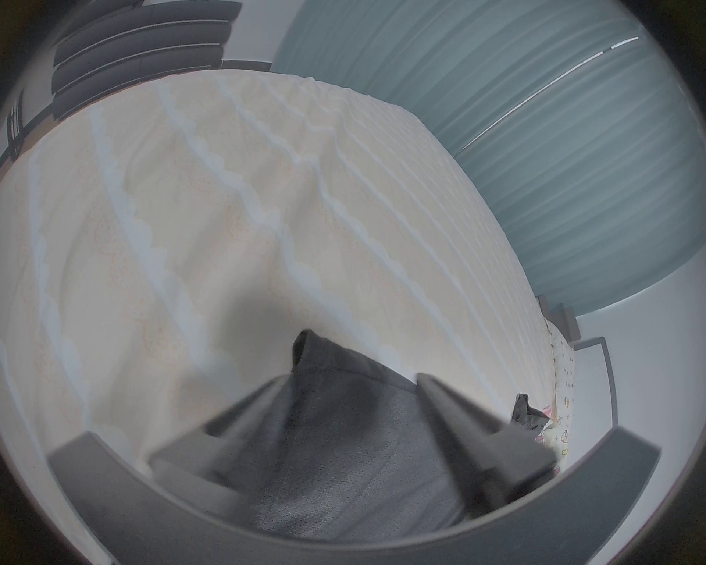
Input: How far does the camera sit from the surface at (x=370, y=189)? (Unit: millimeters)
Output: ~212 millimeters
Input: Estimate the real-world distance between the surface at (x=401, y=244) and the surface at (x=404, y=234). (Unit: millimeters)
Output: ~19 millimeters
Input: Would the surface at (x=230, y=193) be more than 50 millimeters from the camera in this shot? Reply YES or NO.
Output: YES
